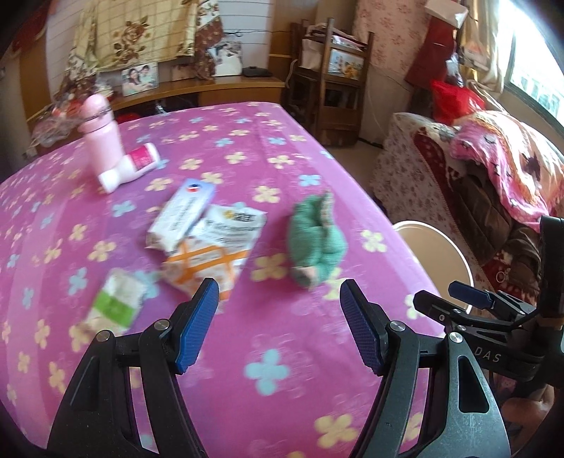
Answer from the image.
What depth would a depth sensor at the camera report for the spot at pixel <418, 316> (mm)?
207 mm
depth of the wooden shelf seen at <338, 88>
Answer in mm.
1199 mm
What's the 3D distance the spot at pixel <100, 301> to the spot at pixel <445, 166> (mm)?
923 mm
